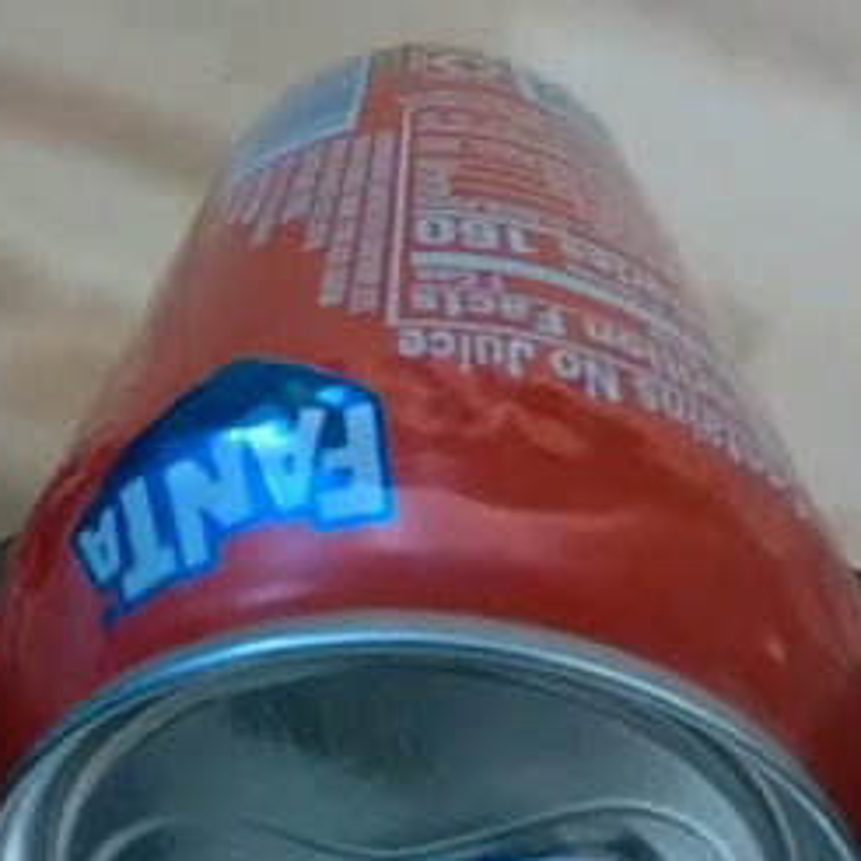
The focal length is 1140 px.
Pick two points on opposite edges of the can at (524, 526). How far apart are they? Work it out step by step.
Physical size ≈ 5.2 cm
Edge pixels: (26, 526), (820, 526)
Size in pixels = 820 - 26 = 794 px
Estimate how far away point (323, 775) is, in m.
0.065
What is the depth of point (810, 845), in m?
0.064
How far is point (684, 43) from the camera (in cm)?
23.6
